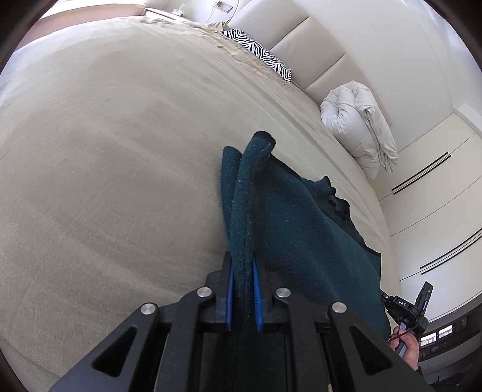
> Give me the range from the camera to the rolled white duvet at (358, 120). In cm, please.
87.9cm
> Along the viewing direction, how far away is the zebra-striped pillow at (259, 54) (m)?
0.891m
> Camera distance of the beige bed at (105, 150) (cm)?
9.2cm
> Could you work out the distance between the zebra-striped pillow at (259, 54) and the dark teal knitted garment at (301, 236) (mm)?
1258mm
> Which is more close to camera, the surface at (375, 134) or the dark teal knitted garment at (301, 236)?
the dark teal knitted garment at (301, 236)
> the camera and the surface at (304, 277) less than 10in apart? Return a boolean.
true
